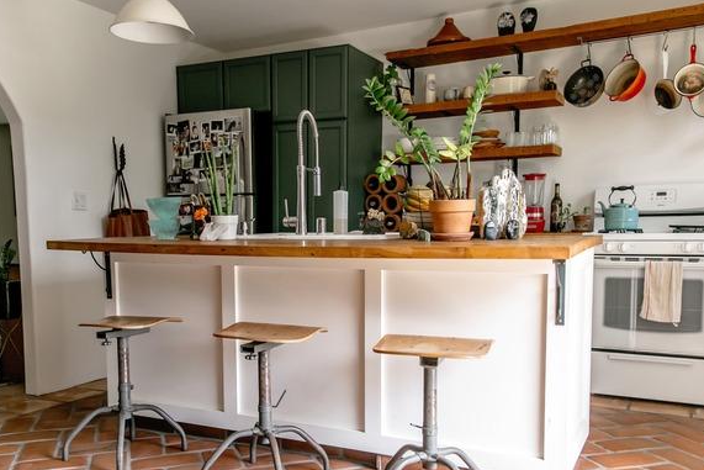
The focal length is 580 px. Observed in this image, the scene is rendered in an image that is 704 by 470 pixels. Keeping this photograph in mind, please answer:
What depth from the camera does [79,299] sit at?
4.03 meters

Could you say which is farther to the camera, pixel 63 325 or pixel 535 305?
pixel 63 325

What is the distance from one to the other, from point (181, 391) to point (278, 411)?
0.55 meters

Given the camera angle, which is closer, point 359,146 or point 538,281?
point 538,281

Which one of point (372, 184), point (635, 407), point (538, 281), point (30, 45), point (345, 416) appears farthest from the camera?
point (372, 184)

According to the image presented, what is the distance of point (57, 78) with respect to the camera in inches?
155

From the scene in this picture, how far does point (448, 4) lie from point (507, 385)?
2978mm

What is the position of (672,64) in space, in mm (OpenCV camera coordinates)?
(2053, -1087, 3655)

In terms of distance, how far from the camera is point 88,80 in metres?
4.15

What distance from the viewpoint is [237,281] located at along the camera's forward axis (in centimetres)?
259

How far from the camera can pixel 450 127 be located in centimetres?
439

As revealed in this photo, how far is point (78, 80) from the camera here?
408 centimetres

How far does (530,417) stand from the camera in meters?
2.08

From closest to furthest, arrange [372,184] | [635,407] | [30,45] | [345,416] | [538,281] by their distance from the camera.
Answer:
[538,281] < [345,416] < [635,407] < [30,45] < [372,184]

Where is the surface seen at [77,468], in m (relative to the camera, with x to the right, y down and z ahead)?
(-1.16, 0.99, 2.45)

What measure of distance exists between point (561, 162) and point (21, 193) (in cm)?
355

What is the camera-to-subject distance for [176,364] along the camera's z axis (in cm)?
281

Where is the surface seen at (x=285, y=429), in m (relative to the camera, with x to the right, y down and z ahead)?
(-0.27, 0.80, 2.36)

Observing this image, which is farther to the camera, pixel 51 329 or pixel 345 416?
pixel 51 329

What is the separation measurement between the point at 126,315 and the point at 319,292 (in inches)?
42.9

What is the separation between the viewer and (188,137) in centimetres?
466

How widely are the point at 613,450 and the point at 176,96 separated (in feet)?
13.7

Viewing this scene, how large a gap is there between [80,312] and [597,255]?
3426 mm
